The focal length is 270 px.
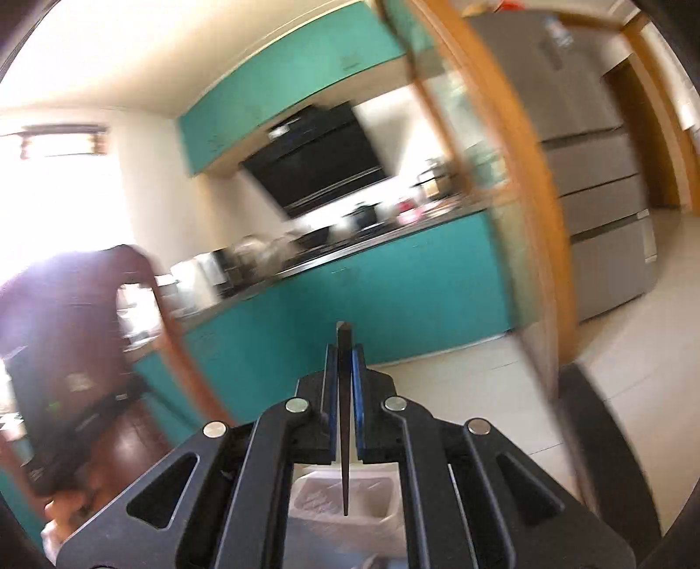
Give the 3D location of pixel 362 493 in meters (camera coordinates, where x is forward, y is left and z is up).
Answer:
(0.265, -0.020, -0.265)

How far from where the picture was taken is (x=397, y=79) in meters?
1.446

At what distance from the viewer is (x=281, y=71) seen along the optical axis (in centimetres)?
136.3

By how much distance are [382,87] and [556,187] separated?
1346 millimetres

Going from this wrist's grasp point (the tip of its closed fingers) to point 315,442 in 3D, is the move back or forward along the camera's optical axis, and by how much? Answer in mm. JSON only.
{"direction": "back", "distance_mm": 58}

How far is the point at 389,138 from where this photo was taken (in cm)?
174.7

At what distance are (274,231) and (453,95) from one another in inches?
64.54

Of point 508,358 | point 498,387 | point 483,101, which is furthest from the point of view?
point 508,358

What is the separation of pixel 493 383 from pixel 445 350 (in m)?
0.444

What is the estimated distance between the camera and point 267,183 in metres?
1.806

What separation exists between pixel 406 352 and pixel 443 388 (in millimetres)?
394

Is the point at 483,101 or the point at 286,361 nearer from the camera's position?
the point at 483,101

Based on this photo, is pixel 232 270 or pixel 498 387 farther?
pixel 232 270

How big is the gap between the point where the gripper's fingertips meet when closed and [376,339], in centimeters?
151.8

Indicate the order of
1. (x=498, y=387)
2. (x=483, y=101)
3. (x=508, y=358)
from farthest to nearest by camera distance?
(x=508, y=358)
(x=498, y=387)
(x=483, y=101)

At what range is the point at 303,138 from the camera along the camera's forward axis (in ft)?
5.156

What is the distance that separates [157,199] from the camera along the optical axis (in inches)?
56.13

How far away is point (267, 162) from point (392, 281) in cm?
118.5

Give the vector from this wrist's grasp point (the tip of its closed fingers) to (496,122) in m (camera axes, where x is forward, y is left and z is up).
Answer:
(0.486, -0.456, 0.529)

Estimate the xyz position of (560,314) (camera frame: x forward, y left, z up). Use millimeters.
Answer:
(840, -876, -123)

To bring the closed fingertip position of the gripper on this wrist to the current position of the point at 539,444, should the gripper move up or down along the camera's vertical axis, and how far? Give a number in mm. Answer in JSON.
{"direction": "down", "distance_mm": 519}

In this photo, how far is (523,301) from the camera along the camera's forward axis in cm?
103.5

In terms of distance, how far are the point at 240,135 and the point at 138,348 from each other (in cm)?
151.8

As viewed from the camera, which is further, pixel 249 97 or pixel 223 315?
pixel 249 97

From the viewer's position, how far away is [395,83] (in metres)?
1.524

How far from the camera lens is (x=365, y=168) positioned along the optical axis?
1.712 meters

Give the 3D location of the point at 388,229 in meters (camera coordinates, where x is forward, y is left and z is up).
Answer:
(1.507, -0.238, 0.313)
